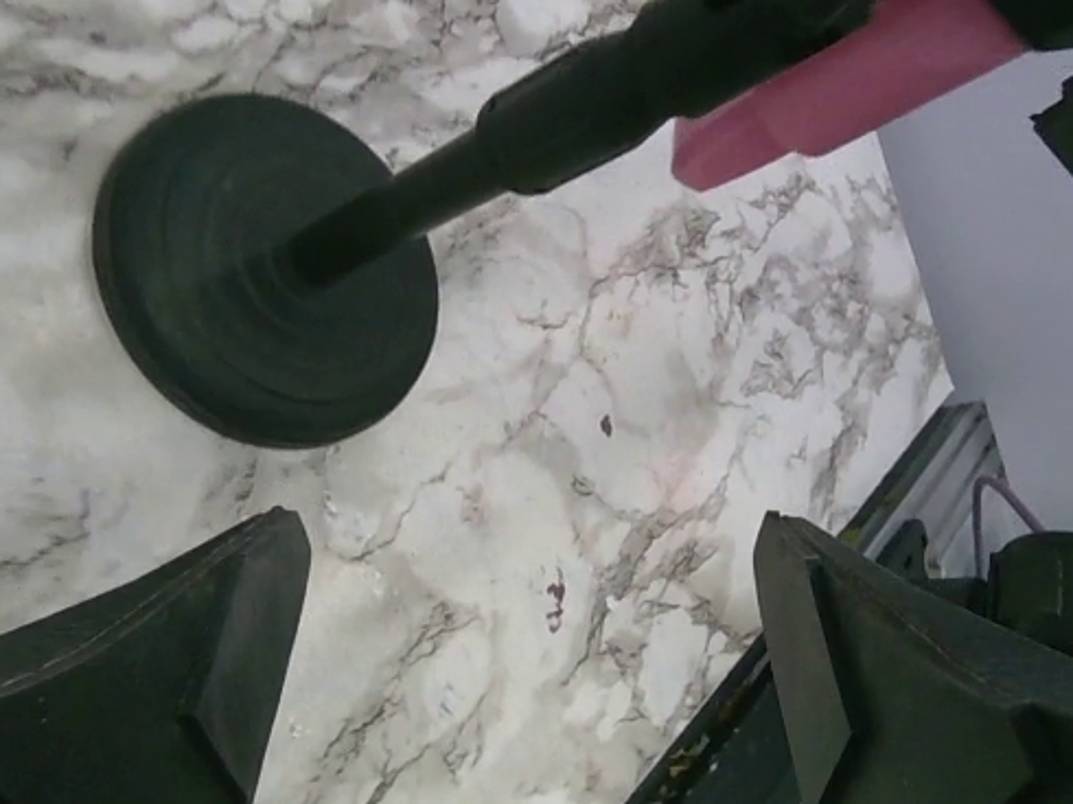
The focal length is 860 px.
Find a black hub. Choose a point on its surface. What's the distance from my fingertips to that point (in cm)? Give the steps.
Where the fingertips would meet: pixel (528, 536), depth ≈ 14.9 cm
Black hub: pixel (285, 362), depth ≈ 25.7 cm
Forward = object depth - fingertip depth = 25.7 - 14.9 = 10.8 cm
Right of the fingertips ≈ -7.8 cm
Down from the fingertips ≈ -3.8 cm
Total distance = sqrt(forward^2 + right^2 + down^2) = sqrt(10.8^2 + (-7.8)^2 + (-3.8)^2) = 13.9 cm
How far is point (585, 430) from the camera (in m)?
0.369
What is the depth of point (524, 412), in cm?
34.4
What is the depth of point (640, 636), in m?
0.375
